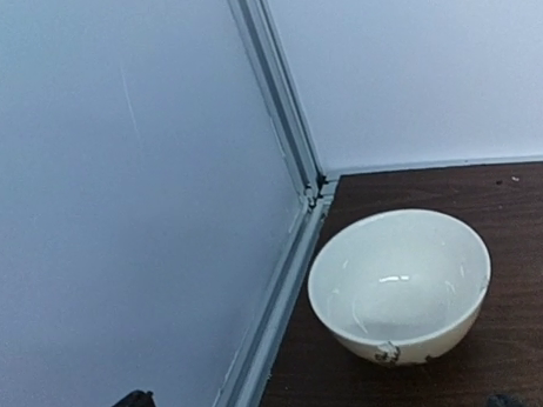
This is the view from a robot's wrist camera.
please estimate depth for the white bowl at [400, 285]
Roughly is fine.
28cm
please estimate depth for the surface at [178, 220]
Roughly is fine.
31cm
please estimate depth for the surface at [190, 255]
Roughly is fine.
32cm
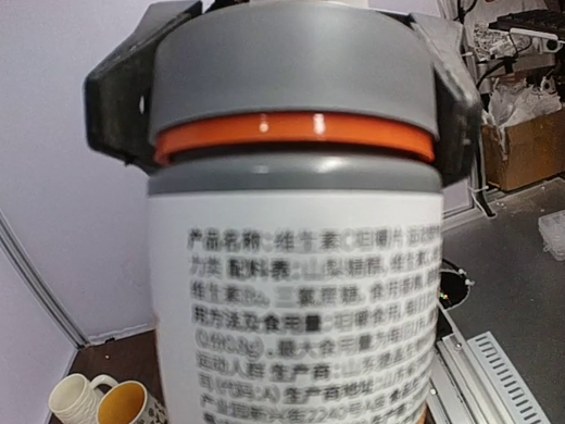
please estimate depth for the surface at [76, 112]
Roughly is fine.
61cm
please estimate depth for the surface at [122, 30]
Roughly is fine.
56cm
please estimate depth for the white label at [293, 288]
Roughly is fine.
5cm
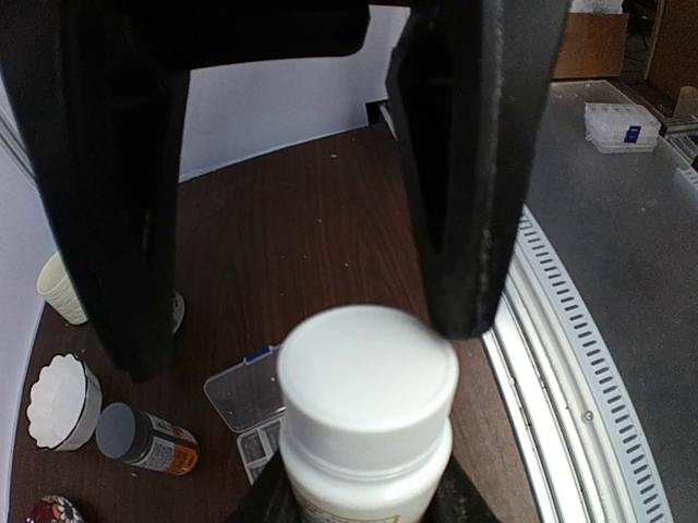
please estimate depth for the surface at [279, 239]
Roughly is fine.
49cm
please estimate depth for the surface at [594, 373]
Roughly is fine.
31cm
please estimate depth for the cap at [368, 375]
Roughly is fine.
5cm
